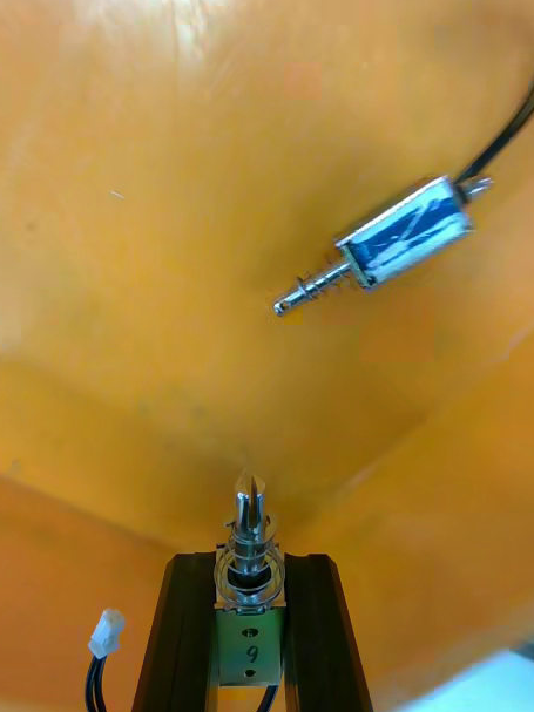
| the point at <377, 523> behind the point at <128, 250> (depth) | 3.5 centimetres. |
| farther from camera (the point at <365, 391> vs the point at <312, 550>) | The point at <312, 550>. |
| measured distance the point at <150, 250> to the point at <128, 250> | 0.6 centimetres. |
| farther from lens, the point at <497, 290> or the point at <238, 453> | The point at <238, 453>. |
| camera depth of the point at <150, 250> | 12.8 centimetres. |
